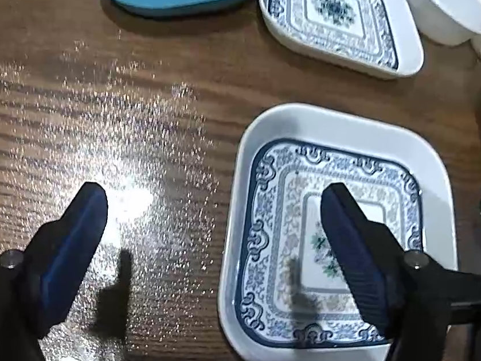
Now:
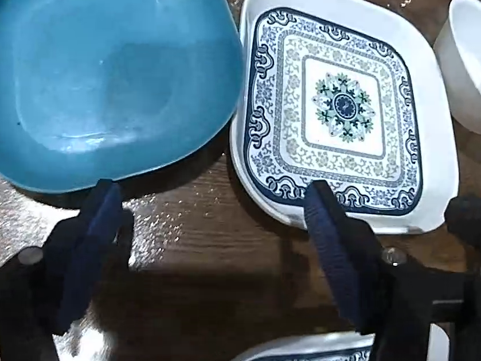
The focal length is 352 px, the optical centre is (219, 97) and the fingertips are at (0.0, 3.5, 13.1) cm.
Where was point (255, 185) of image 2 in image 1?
[276, 31]
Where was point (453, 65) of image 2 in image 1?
out of view
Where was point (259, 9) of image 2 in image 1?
out of view
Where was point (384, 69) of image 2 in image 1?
out of view
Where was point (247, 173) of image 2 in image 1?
[270, 22]
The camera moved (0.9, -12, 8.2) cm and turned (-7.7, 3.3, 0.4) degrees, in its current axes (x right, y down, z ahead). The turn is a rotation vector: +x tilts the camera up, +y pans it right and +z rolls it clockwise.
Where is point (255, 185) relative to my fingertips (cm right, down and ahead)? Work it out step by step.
Match in image 1: (276, 31)
Lens distortion: small
With the camera's turn undone = (276, 31) rotated by (7.7, -3.3, -0.4) degrees = (256, -19)
Shift in y = -19 − 185 = -204 px
Pixels from centre = -19 − 97 = -116 px
Depth = (focal length × move down − pixels from centre × move ahead) ÷ shift = (352 × (-12) − (-116) × 8.2) ÷ (-204) = (-4224 − (-951.2)) ÷ (-204) = -3272.8 ÷ (-204) = 16.0 cm
Right of the camera = (x − centre x) × depth ÷ focal length = (255 − 219) × 16.0 ÷ 352 = 1.6 cm
Down from the camera = (y − centre y) × depth ÷ focal length = (185 − 97) × 16.0 ÷ 352 = 4.0 cm
From the fingertips = (right, down, depth) − fingertips = (1.6, 4.0, 16.0) − (0.0, 3.5, 13.1) = (1.6, 0.5, 2.9) cm
Between the fingers? no
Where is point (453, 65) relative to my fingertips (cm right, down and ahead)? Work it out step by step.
Match in image 1: out of view, so can't triangulate
Depth by eye ≈ 19.5 cm
Right of the camera ≈ 15.5 cm
Down from the camera ≈ -2.1 cm
From the fingertips = (right, down, depth) − fingertips = (15.5, -2.1, 19.5) − (0.0, 3.5, 13.1) = (15.5, -5.6, 6.4) cm
Between the fingers? no
